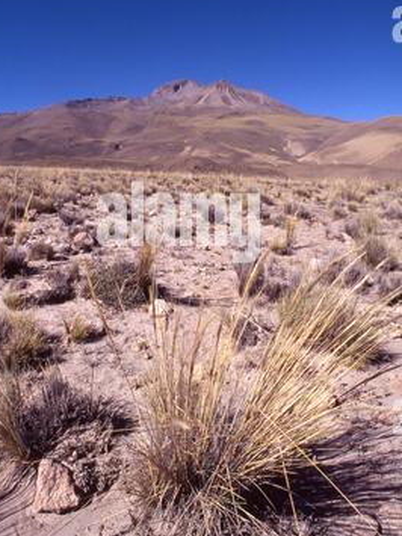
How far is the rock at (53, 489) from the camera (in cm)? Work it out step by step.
Opposite edges: (51, 458), (51, 513)
True size ≈ 22.7 cm
Size in the image = 513 - 458 = 55 px
Focal length ≈ 480 px
Distance from the camera = focal length · true size / size in the image = 480 · 22.7 / 55 = 198.1 cm
